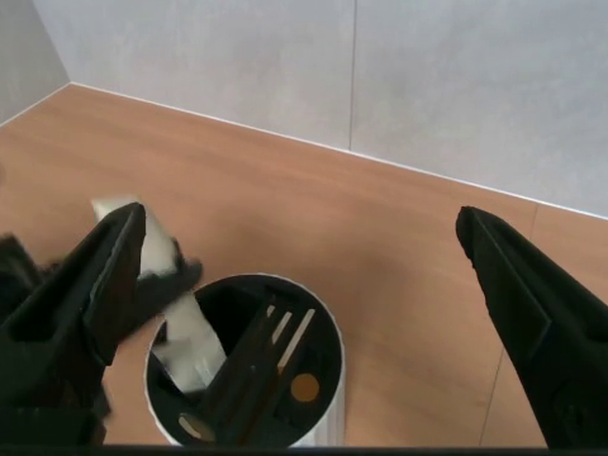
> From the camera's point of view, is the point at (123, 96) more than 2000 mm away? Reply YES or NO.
NO
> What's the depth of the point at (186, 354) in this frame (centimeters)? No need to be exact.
Looks like 30 cm.
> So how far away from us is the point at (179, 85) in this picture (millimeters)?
Roughly 888 mm.
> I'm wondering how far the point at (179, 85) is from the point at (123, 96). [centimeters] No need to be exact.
Around 23 cm.
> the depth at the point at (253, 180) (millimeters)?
786 mm from the camera.
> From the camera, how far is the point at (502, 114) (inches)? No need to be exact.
Somewhere near 24 in.
